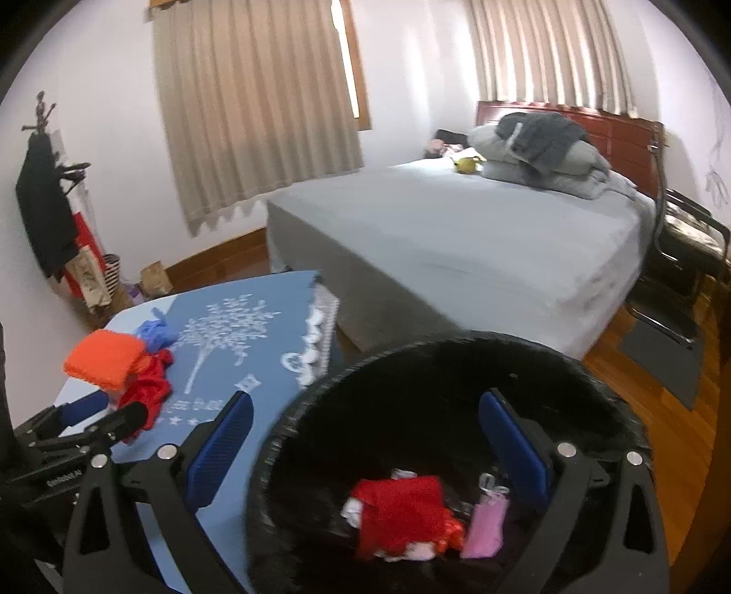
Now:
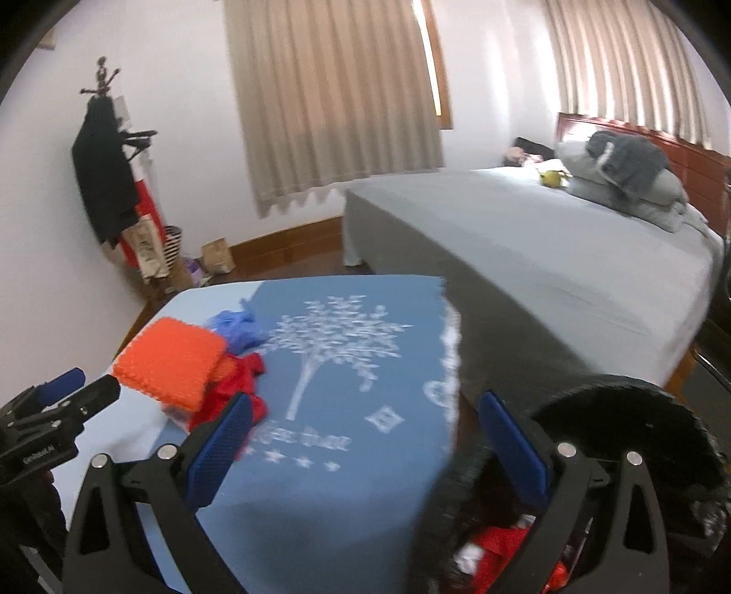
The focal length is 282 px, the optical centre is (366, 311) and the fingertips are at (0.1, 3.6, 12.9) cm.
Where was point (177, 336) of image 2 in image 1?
[107, 341]
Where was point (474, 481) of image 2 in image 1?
[299, 419]
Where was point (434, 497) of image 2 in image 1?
[269, 435]
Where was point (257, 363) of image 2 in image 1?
[166, 356]
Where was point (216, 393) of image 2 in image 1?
[136, 380]
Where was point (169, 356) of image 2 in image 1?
[101, 355]
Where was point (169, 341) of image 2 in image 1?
[101, 345]
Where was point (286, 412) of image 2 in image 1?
[185, 389]
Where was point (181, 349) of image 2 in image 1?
[109, 350]
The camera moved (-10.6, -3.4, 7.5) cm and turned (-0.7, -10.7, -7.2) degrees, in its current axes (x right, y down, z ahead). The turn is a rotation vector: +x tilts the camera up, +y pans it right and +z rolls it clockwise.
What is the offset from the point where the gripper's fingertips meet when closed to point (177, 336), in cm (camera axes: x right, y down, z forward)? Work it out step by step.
Same point in image 1: (107, 341)
Lens distortion: too large to triangulate
Depth ≈ 26.5 cm
Right of the camera ≈ -21.4 cm
Down from the camera ≈ 2.9 cm
Offset = (right, down, depth) - fingertips = (-21.4, 2.9, 26.5) - (0.1, 3.6, 12.9) = (-21.5, -0.7, 13.6) cm
Would the fingertips close on that exact spot? no
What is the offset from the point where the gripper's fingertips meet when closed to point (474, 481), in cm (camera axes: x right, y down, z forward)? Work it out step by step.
Same point in image 1: (299, 419)
Lens distortion: too large to triangulate
Depth ≈ 16.7 cm
Right of the camera ≈ 7.9 cm
Down from the camera ≈ 12.4 cm
Offset = (right, down, depth) - fingertips = (7.9, 12.4, 16.7) - (0.1, 3.6, 12.9) = (7.8, 8.8, 3.8) cm
Would the fingertips close on that exact spot? no
